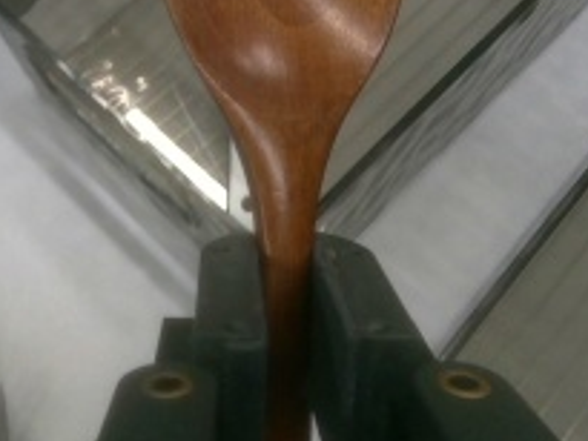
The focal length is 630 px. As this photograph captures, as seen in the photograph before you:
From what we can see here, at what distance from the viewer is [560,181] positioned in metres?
0.254

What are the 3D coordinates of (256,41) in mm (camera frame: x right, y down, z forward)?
(-5, -23, 80)

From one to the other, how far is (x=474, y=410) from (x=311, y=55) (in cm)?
4.7

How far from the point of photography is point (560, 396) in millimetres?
222

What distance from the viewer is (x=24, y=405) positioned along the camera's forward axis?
8.55 inches

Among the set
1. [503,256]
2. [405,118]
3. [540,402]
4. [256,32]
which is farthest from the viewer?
[503,256]

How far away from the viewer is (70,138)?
25.7 cm

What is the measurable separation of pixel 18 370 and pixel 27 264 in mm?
42

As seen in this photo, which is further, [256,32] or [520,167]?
[520,167]

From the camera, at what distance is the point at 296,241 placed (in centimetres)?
8.3

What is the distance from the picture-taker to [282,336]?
0.291ft

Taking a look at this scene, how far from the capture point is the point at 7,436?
212mm

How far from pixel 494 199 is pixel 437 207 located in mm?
22

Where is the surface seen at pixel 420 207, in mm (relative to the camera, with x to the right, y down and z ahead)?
(48, -5, 249)

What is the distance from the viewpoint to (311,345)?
0.296ft

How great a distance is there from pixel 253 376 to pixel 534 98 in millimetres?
230

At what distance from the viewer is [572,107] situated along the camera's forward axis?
26.5 cm

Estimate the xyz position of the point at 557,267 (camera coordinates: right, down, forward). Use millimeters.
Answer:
(96, 18, 240)

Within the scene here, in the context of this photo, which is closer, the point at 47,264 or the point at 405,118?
the point at 405,118

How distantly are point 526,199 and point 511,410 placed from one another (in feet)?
0.649

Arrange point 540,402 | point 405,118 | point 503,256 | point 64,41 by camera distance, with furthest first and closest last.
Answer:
point 64,41
point 503,256
point 540,402
point 405,118

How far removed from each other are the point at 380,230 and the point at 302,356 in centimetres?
15.8

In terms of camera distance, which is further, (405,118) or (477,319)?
(477,319)
